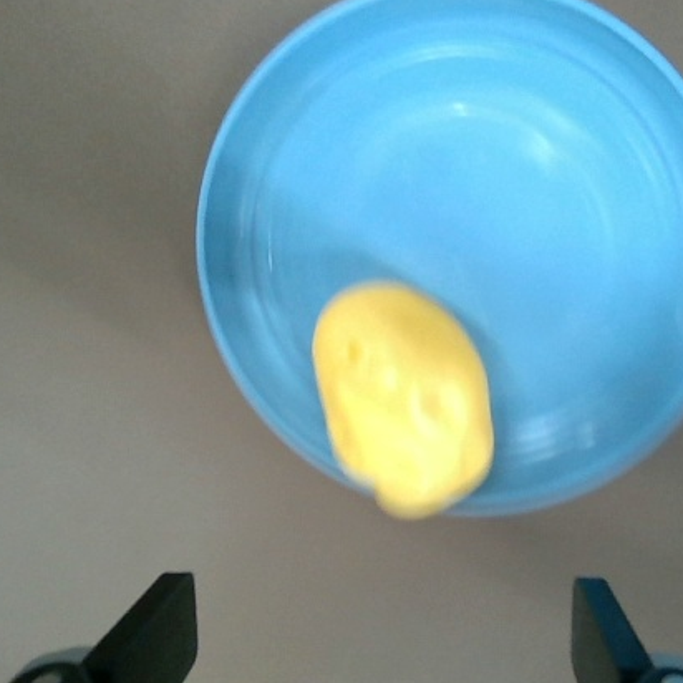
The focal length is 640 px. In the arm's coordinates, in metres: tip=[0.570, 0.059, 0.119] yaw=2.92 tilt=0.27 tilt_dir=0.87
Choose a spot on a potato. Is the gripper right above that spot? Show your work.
Potato: pixel (403, 395)
Spot straight below the gripper: (425, 452)
Gap right in the image ≈ -0.008 m
Gap up in the image ≈ 0.021 m
Image right, in the arm's axes = (cos(yaw), sin(yaw)) = (cos(2.92), sin(2.92)) = (-0.976, 0.220)
Image up, in the arm's axes = (-sin(yaw), cos(yaw)) = (-0.220, -0.976)
Move = gap right * image right + gap up * image up = -0.008 * (-0.976, 0.220) + 0.021 * (-0.220, -0.976) = (0.003, -0.022) m
Goal = tip + move = (0.570, 0.059) + (0.003, -0.022) = (0.573, 0.037) m
Distance to move = sqrt(0.003^2 + (-0.022)^2) = 0.022 m
Lined up (within 0.02 m)? 0.022 >= 0.02, so no
